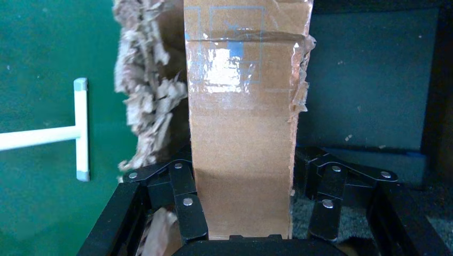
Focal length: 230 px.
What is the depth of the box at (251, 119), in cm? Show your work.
Physical size ≈ 5.3 cm
Edge pixels: (189, 119), (297, 119)
Size in the image = 297 − 189 = 108 px
Depth = focal length × physical size ÷ size in the image = 230 × 5.3 ÷ 108 = 11.3 cm
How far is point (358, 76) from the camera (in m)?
0.284
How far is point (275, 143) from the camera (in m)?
0.115
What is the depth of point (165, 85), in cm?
13.4
